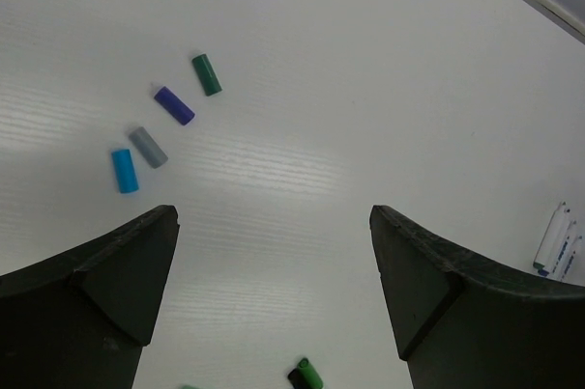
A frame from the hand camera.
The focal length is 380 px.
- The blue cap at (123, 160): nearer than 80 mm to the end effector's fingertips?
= no
